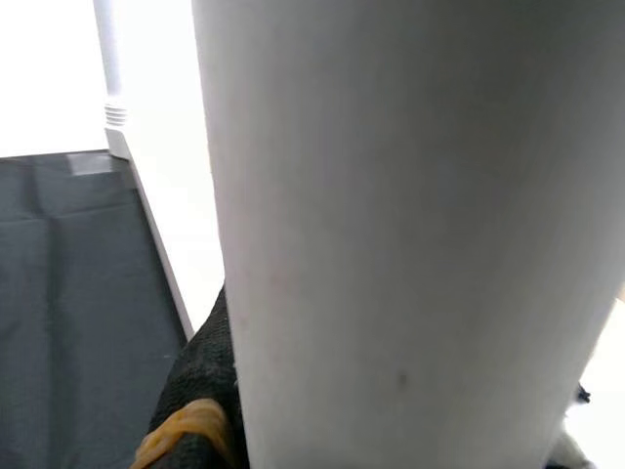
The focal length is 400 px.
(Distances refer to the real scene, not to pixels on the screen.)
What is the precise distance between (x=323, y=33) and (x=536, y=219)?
1.23 inches

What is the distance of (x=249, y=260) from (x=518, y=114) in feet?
0.122

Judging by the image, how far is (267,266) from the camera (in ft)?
0.175

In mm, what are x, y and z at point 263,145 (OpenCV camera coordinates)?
(-6, -10, 47)

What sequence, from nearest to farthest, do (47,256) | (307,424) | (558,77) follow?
(558,77) → (307,424) → (47,256)

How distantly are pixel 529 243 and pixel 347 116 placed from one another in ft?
0.086

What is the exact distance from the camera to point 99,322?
9.55 inches

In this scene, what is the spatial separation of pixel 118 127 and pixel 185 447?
458 mm

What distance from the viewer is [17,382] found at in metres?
0.208

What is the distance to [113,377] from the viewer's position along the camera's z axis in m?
0.214

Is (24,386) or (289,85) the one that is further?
(24,386)

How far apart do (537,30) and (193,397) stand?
68 mm

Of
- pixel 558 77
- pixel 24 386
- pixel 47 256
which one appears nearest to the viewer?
pixel 558 77

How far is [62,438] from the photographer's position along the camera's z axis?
18.8 cm

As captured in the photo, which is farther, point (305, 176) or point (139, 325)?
point (139, 325)

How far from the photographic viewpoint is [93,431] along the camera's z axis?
19.1 centimetres

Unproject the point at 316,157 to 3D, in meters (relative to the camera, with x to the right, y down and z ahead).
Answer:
(0.000, -0.008, 0.044)

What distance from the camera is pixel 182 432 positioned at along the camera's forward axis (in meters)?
0.061

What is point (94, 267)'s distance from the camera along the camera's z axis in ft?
0.930

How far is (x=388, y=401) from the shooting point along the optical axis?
55mm

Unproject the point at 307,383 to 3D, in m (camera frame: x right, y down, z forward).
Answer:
(-0.001, 0.022, 0.057)

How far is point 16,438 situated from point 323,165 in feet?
0.745

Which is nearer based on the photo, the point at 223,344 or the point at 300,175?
the point at 300,175
